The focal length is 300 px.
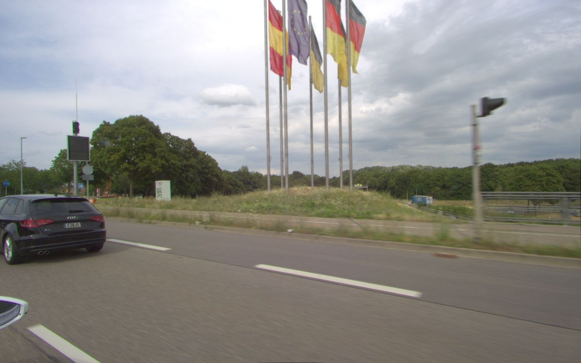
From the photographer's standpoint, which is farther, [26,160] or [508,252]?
[26,160]

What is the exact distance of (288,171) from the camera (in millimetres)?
25658

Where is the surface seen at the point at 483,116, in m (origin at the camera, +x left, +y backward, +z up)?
(-4.72, -7.27, 1.66)

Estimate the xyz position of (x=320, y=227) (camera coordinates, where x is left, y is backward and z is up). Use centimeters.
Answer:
(-98, -997, -131)

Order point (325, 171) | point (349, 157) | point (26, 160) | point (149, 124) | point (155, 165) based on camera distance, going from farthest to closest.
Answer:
point (26, 160), point (149, 124), point (155, 165), point (349, 157), point (325, 171)

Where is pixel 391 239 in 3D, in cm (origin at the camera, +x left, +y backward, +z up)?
(-279, -825, -141)

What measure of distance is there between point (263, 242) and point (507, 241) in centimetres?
627

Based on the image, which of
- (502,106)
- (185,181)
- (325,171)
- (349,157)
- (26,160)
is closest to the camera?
(502,106)

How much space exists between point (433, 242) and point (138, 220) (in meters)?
13.2

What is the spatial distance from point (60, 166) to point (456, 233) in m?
83.7

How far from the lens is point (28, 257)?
18.8 feet

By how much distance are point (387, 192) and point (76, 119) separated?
83.6 ft

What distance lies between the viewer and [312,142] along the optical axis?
109 ft

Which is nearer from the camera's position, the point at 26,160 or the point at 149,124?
the point at 149,124

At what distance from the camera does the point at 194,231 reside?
11113 millimetres

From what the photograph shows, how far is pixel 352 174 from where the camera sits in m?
27.8

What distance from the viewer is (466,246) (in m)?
7.21

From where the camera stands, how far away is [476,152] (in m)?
7.42

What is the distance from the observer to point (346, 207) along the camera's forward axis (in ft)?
57.2

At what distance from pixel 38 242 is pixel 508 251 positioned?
9790 mm

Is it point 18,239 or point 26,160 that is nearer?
point 18,239

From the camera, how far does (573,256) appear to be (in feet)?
20.2

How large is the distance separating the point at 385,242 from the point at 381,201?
53.0 ft
